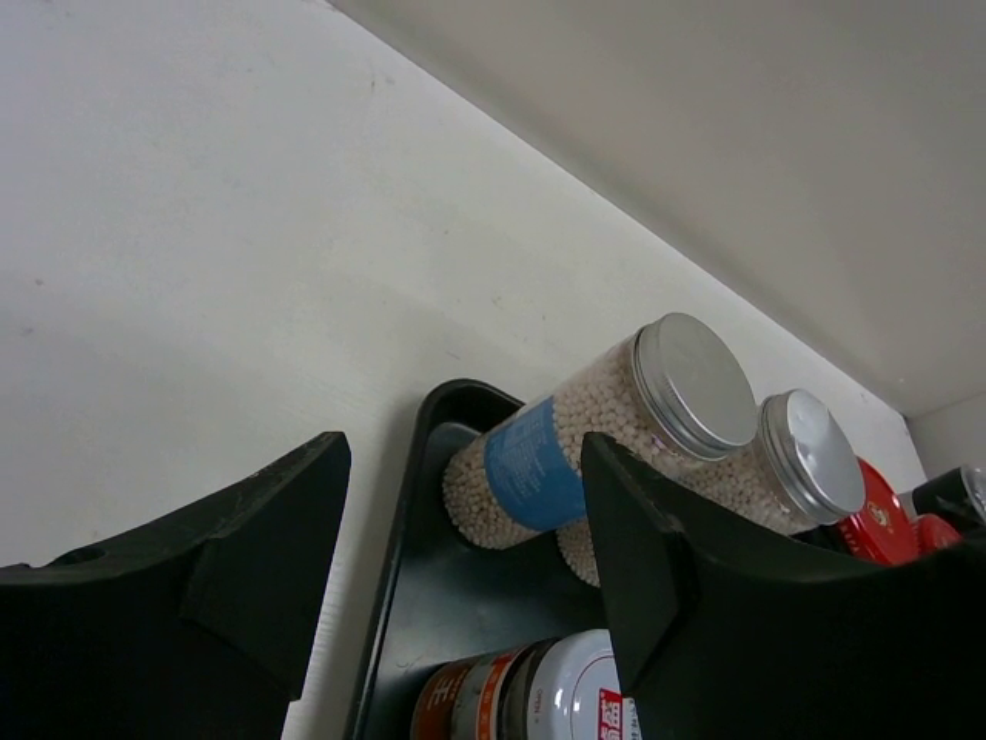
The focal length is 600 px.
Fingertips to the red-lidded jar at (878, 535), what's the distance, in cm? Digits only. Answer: 24.6
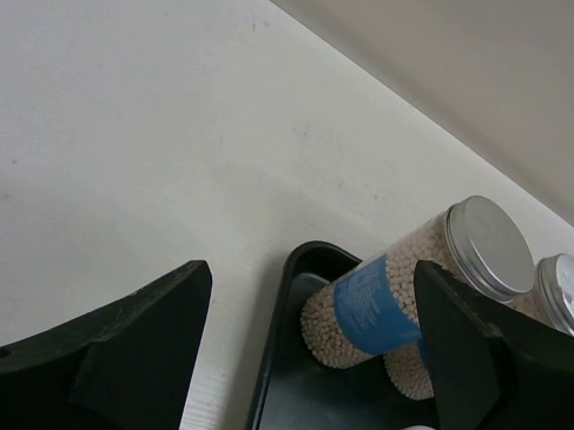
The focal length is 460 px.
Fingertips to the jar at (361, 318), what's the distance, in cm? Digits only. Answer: 13.7
